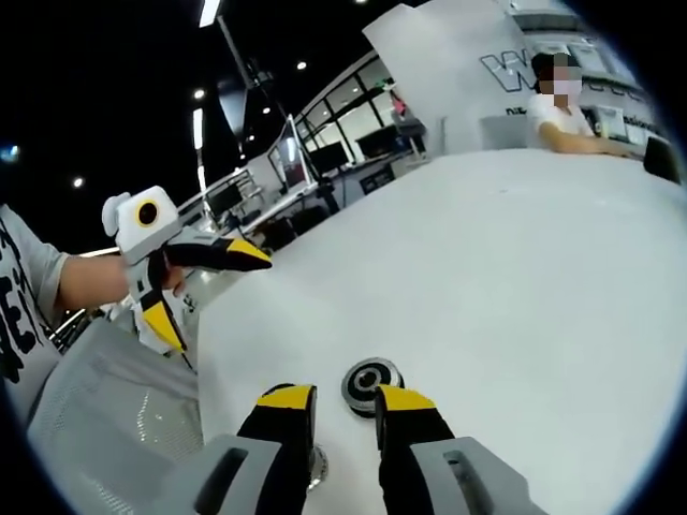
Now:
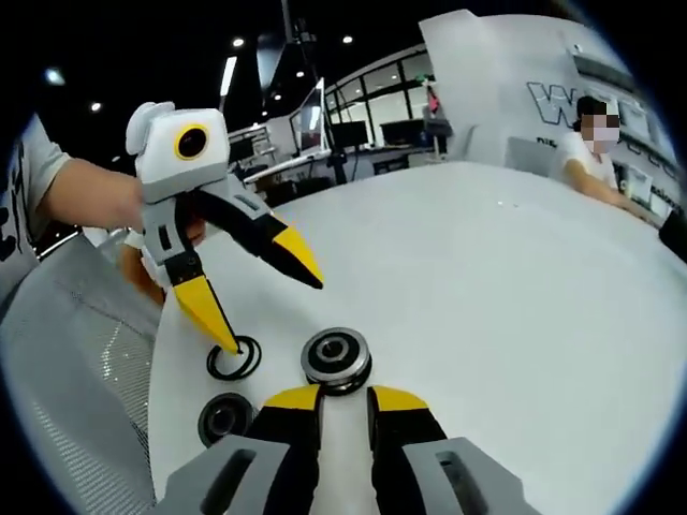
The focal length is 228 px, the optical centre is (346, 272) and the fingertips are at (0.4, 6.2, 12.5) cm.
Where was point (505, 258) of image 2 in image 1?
[501, 247]
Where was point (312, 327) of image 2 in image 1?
[345, 362]
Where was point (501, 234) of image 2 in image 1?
[494, 223]
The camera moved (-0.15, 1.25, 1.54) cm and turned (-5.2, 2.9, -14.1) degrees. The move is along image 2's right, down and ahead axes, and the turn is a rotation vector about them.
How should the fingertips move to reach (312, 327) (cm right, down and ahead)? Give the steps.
Same point in image 1: (345, 362)
Lens distortion: small
Without the rotation = (345, 362) rotated by (5.2, -2.9, 14.1) degrees = (315, 335)
Parallax in y = 335 - 327 = 8 px, too small to triangulate
Estimated depth: about 17.5 cm
Right of the camera: about -2.6 cm
Down from the camera: about 4.4 cm
From the fingertips = (right, down, depth) - fingertips = (-2.6, 4.4, 17.5) - (0.4, 6.2, 12.5) = (-3.0, -1.8, 5.0) cm
If I closed now, would that point be between the fingertips? no
